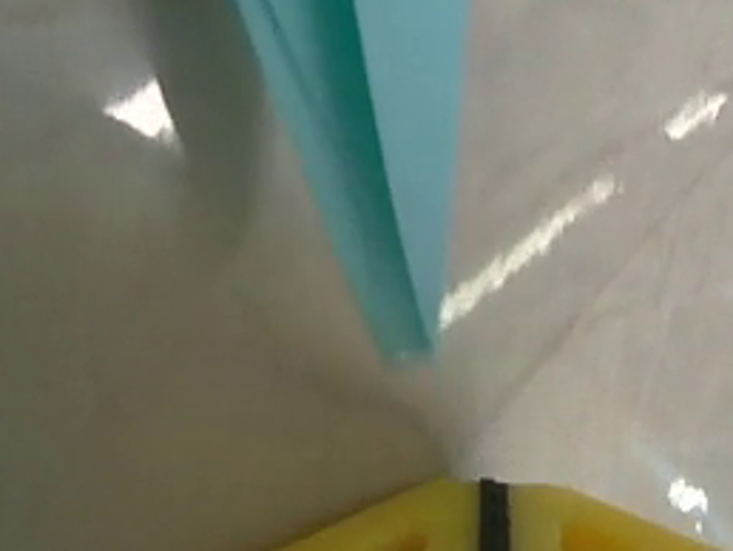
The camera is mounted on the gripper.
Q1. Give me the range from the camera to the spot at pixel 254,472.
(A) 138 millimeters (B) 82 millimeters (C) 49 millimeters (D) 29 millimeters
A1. B

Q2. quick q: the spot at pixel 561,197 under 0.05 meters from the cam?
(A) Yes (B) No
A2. B

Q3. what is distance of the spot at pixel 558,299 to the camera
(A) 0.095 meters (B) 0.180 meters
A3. A

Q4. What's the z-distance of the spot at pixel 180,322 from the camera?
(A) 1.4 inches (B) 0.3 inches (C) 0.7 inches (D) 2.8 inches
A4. D

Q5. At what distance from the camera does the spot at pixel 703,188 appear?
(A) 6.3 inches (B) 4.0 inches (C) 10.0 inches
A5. B

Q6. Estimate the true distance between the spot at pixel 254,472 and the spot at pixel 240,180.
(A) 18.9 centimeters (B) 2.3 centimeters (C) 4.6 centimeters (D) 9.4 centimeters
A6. B

